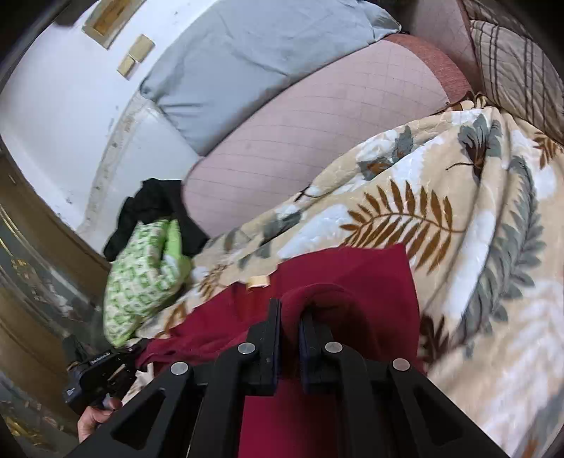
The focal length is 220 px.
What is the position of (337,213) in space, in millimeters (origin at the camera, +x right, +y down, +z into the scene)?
(77, -50, 301)

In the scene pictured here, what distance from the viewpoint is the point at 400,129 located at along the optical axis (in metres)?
0.29

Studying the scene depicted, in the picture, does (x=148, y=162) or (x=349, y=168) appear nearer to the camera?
(x=349, y=168)

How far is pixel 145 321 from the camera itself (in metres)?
0.56

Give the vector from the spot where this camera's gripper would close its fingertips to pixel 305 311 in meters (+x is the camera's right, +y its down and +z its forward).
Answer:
(0.010, -0.006, -0.026)

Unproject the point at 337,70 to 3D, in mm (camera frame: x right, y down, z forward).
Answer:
(108, -353, 315)

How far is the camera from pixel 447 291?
0.465ft

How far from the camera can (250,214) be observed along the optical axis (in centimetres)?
46.1

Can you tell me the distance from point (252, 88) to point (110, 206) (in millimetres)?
964

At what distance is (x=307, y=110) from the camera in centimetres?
35.2

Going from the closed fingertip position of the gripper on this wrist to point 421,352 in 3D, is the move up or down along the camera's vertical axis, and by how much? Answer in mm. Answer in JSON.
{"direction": "down", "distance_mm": 49}

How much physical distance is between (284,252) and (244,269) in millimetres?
91

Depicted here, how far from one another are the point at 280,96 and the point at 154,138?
523 millimetres

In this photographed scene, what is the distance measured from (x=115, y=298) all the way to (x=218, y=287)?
0.41 meters

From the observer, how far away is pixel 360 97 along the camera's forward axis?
305mm

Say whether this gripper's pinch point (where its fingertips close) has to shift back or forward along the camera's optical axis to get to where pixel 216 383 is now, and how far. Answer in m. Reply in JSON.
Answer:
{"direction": "back", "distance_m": 0.072}

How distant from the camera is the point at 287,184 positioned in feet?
1.34

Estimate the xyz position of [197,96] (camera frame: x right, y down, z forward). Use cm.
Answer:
(-22.3, -39.4, 42.9)

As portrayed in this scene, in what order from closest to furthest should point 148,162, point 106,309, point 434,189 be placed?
1. point 434,189
2. point 106,309
3. point 148,162

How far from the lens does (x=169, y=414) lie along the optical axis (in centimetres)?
4.3

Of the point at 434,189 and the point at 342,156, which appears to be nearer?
the point at 434,189

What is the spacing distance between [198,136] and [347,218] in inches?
18.00

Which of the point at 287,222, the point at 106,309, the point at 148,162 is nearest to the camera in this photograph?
the point at 287,222

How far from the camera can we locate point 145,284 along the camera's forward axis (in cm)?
46.4

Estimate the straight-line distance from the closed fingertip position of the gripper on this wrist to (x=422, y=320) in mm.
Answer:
124

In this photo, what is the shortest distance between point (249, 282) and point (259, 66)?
477 millimetres

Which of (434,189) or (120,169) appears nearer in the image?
(434,189)
